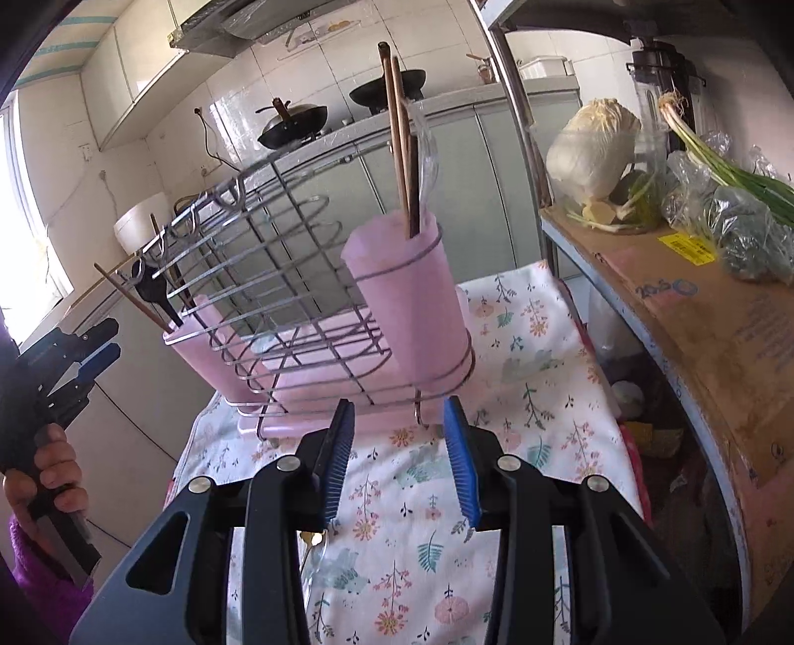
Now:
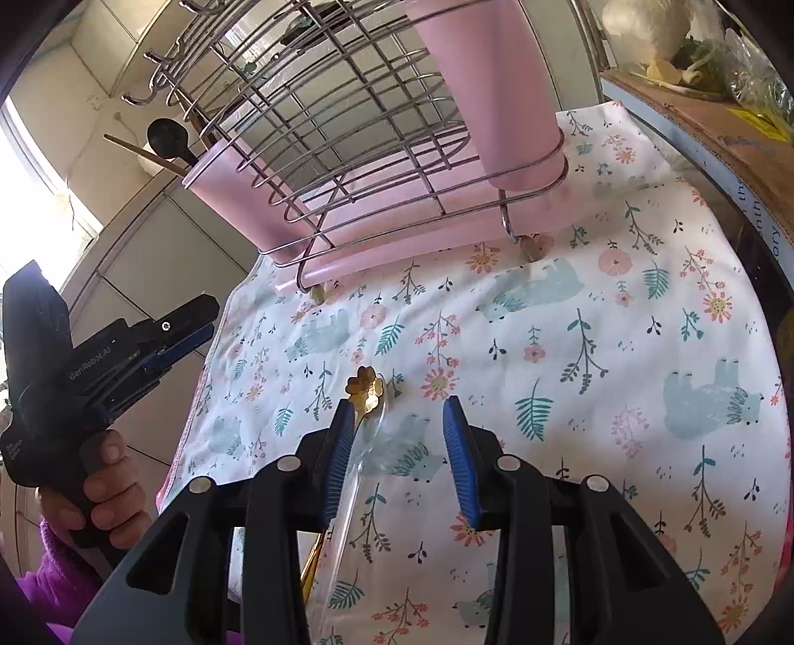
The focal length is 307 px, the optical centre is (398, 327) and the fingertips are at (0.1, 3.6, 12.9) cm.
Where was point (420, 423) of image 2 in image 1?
[352, 555]
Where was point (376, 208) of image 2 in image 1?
[320, 379]
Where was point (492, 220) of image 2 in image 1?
[408, 412]
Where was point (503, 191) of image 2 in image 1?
[419, 391]
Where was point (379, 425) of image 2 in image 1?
[323, 554]
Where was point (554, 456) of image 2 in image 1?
[443, 582]
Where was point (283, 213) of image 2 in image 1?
[247, 381]
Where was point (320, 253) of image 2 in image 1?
[275, 414]
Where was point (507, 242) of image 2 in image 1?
[420, 428]
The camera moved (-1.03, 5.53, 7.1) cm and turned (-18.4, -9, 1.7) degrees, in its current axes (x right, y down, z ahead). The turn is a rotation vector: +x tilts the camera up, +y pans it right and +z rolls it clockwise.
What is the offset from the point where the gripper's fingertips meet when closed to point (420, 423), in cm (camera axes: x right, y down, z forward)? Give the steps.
Match in image 1: (352, 555)
Lens distortion: too large to triangulate
Depth by eye ≈ 16.3 cm
Right of the camera ≈ 1.2 cm
Down from the camera ≈ 5.3 cm
From the fingertips = (right, down, depth) − fingertips = (1.2, 5.3, 16.3) − (0.1, 3.6, 12.9) = (1.1, 1.7, 3.4) cm
Between the fingers? no
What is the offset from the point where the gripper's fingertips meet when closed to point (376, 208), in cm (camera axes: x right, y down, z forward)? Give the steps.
Match in image 1: (320, 379)
Lens distortion: too large to triangulate
Depth by eye ≈ 23.8 cm
Right of the camera ≈ -1.8 cm
Down from the camera ≈ -9.8 cm
From the fingertips = (right, down, depth) − fingertips = (-1.8, -9.8, 23.8) − (0.1, 3.6, 12.9) = (-1.9, -13.4, 10.9) cm
Between the fingers? no
